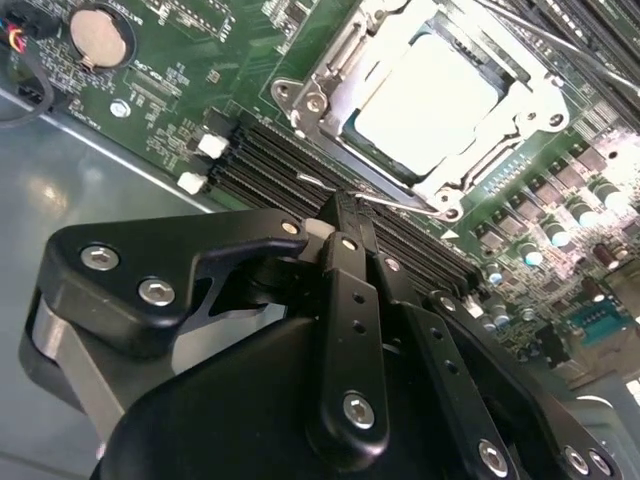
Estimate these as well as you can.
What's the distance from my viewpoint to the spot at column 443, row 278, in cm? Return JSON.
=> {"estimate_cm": 20.6}
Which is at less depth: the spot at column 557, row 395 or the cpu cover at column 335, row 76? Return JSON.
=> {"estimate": "cpu cover at column 335, row 76"}
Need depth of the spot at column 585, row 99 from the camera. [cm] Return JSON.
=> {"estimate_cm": 15.1}
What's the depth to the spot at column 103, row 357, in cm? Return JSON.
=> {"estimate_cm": 6.6}
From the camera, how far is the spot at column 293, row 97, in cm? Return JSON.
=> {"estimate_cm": 15.7}
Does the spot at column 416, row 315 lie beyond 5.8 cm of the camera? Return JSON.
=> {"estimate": true}
